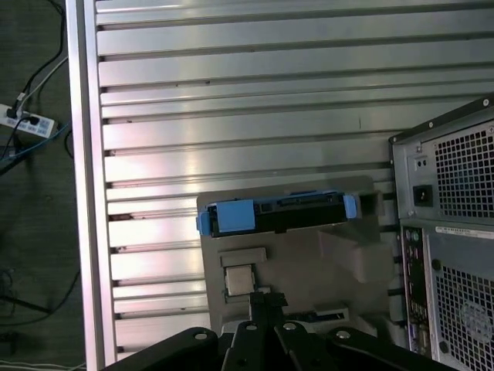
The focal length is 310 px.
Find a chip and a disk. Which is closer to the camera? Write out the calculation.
Chip: at (238, 280), depth ≈ 35.7 cm
Disk: at (274, 213), depth ≈ 22.3 cm
Compare the depths: 22.3 < 35.7
Answer: disk
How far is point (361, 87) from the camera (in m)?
0.39
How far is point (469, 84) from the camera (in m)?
0.39
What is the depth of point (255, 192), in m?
0.38
